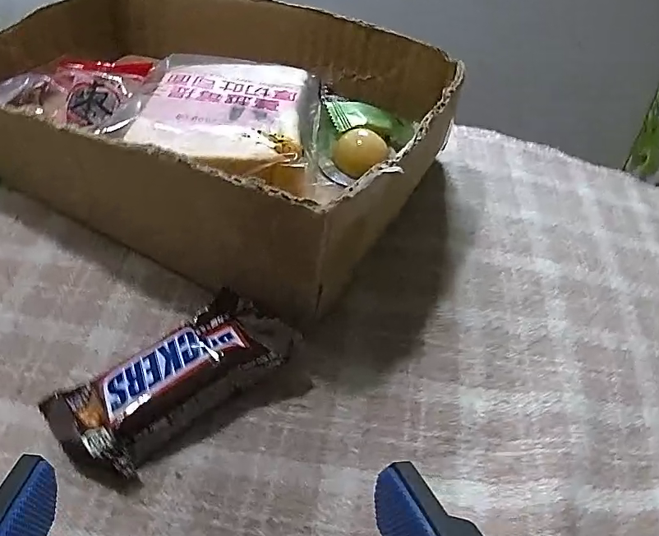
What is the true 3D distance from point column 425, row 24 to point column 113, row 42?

About 47.5 cm.

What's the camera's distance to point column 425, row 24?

About 65.7 cm.

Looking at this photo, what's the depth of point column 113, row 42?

About 33.2 cm.

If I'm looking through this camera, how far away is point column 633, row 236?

About 27.4 cm.

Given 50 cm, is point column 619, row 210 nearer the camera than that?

Yes.

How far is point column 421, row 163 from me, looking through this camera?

About 21.1 cm.

